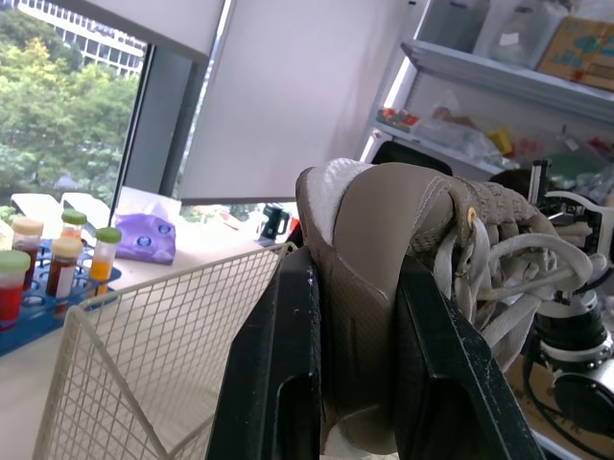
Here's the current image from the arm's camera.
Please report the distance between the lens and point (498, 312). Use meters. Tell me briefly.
Roughly 0.111 m.
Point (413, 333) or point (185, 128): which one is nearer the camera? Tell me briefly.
Looks like point (413, 333).
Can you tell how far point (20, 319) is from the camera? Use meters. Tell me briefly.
Roughly 0.387 m.
